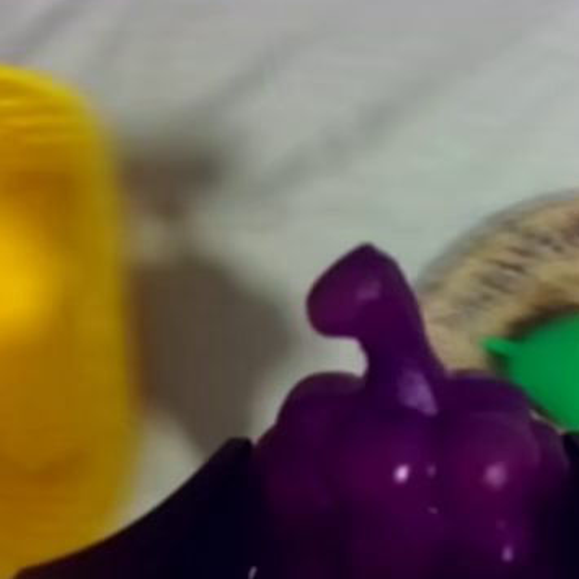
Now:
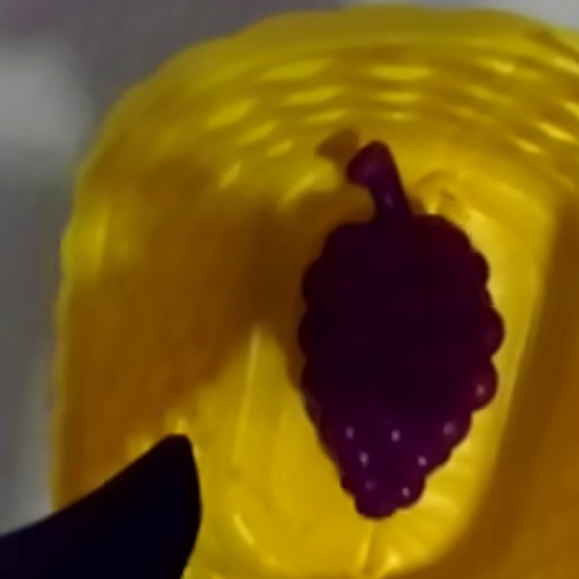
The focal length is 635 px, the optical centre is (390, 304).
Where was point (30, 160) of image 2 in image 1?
out of view
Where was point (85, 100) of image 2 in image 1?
out of view
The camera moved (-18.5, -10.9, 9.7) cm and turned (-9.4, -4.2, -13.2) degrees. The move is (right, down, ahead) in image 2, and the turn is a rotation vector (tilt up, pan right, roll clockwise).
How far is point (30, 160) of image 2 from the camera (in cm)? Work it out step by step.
In image 1: out of view, so can't triangulate
Depth ≈ 22.5 cm
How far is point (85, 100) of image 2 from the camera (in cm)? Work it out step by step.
In image 1: out of view, so can't triangulate
Depth ≈ 22.3 cm
